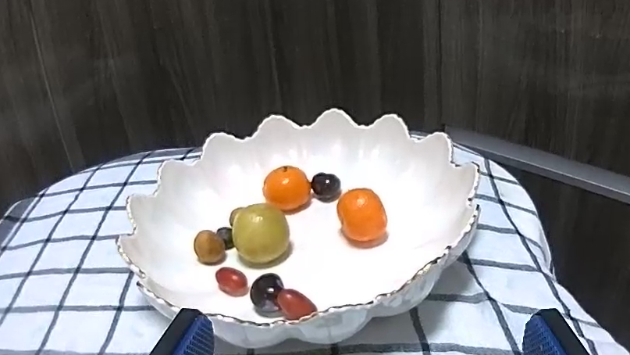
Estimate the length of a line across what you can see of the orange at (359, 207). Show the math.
Physical span ≈ 4.4 cm
Endpoints: (353, 189), (371, 241)
Span in pixels = √((371 - 353)² + (241 - 189)²) = 55 px
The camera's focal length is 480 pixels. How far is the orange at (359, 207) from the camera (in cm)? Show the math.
Distance from the camera = focal length · physical span / span in pixels = 480 · 4.4 / 55 = 38.4 cm
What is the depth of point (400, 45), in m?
0.71
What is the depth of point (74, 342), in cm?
31.0
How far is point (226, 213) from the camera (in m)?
0.45
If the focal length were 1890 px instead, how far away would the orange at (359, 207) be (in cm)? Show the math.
Distance from the camera = focal length · physical span / span in pixels = 1890 · 4.4 / 55 = 151.2 cm
